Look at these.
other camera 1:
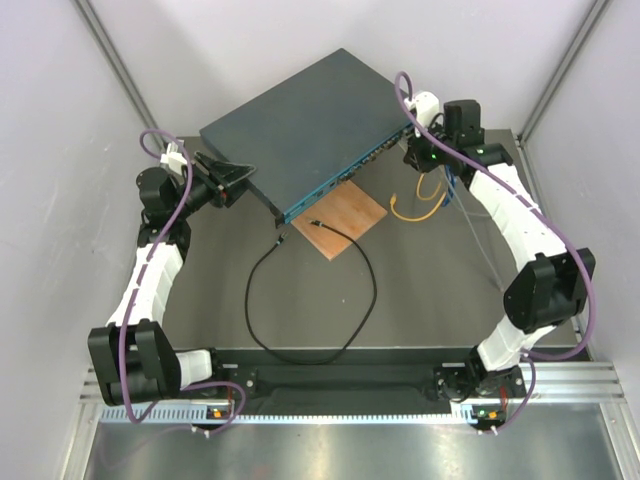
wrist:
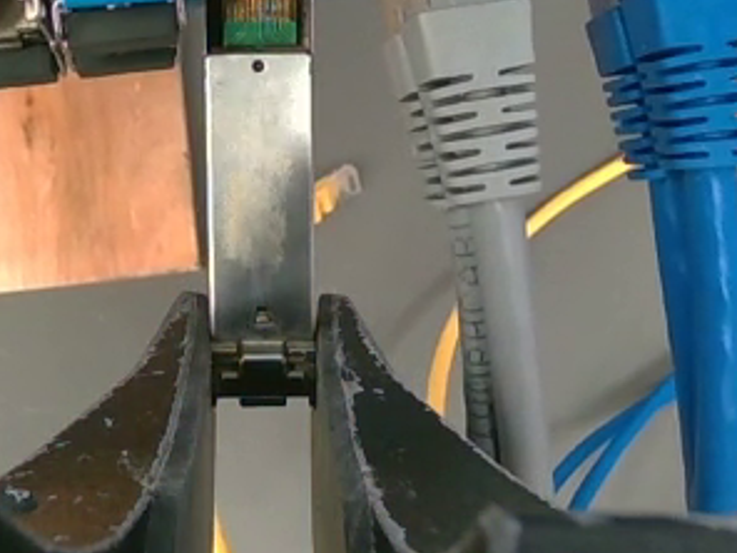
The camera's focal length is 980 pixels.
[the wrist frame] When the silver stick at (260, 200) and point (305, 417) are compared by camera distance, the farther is point (305, 417).
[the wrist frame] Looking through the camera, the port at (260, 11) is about 5 inches away.
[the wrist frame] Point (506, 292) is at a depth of 5 inches.
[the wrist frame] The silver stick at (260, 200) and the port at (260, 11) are 1 inch apart.
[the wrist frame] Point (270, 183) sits 5 inches from the camera.
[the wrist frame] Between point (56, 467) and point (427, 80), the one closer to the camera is point (56, 467).
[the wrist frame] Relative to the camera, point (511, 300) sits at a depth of 5 inches.
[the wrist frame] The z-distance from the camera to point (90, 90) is 14 inches.
